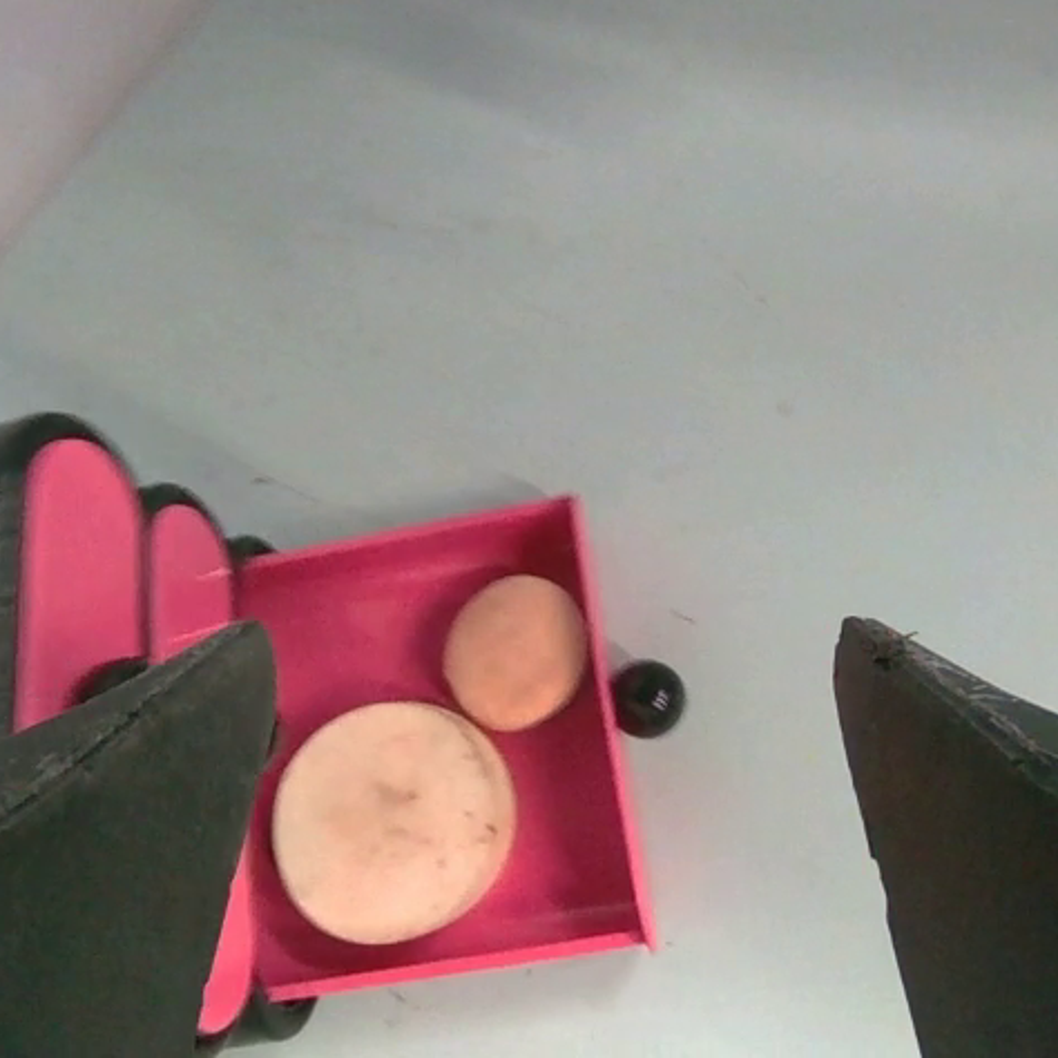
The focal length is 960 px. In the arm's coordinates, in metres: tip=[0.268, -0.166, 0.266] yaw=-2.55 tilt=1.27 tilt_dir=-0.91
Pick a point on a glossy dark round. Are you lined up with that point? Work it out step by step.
Glossy dark round: at (646, 688)
Spot straight below the gripper: (702, 806)
Gap right in the picture ≈ -0.016 m
Gap up in the picture ≈ 0.041 m
Picture right, in the arm's axes = (cos(yaw), sin(yaw)) = (cos(-2.55), sin(-2.55)) = (-0.830, -0.558)
Picture up, in the arm's axes = (-sin(yaw), cos(yaw)) = (0.558, -0.830)
Move = gap right × picture right + gap up × picture up = -0.016 × (-0.830, -0.558) + 0.041 × (0.558, -0.830) = (0.036, -0.025) m
Goal = tip + move = (0.268, -0.166) + (0.036, -0.025) = (0.304, -0.191) m
Length of the move = √(0.036² + (-0.025)²) = 0.044 m
Lined up (within 0.02 m)? 0.044 ≥ 0.02, so no
